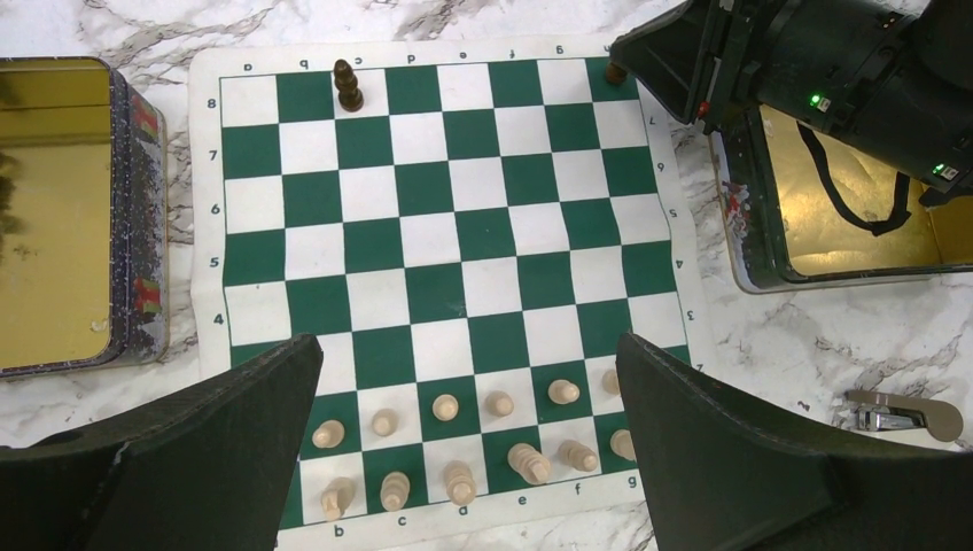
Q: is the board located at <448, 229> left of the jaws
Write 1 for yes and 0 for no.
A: 1
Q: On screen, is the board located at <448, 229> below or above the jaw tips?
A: above
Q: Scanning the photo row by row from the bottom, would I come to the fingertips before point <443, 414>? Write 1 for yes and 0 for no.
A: 0
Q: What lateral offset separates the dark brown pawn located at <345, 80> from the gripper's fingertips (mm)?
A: 83 millimetres left
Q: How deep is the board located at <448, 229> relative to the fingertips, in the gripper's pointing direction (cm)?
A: 16.1 centimetres
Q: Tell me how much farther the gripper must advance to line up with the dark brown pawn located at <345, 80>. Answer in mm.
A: 218 millimetres
